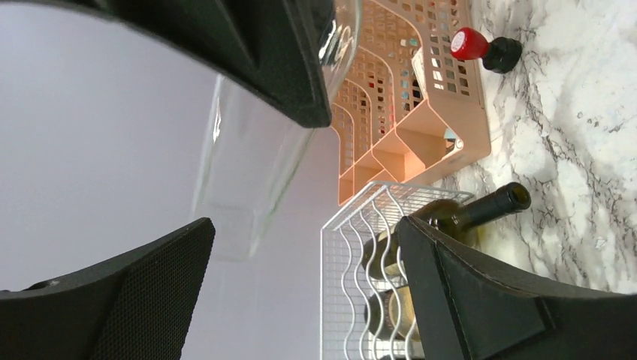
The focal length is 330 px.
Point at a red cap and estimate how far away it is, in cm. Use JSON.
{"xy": [469, 44], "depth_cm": 37.3}
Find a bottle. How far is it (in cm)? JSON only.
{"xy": [454, 217], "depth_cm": 37.3}
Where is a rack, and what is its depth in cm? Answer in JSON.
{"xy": [403, 136], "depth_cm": 47.7}
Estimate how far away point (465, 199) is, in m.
0.438
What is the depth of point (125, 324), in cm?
8.2
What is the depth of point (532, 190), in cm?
34.7
